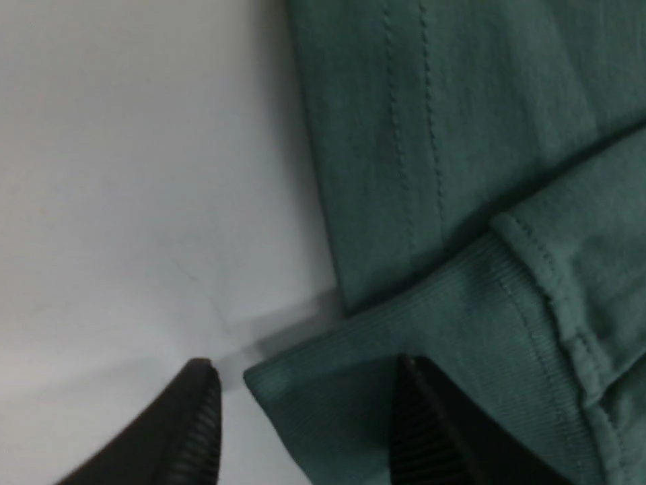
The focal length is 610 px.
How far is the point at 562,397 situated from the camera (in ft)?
0.399

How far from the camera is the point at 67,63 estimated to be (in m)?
0.108

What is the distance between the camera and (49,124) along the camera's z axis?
0.111 meters

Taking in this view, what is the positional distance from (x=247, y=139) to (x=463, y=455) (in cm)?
6.7

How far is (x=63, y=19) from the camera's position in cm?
10.6

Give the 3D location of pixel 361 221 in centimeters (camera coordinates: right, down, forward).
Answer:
(0.7, -0.4, 11.9)

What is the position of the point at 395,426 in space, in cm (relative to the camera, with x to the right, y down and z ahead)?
(1.4, 3.5, 11.7)

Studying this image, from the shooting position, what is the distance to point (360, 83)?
112 mm

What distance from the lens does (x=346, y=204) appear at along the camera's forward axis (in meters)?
0.118

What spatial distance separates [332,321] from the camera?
128mm

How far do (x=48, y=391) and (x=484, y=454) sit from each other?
92mm

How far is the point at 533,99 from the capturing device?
114 millimetres

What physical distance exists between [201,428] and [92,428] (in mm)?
49

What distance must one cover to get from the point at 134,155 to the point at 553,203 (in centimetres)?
8.0
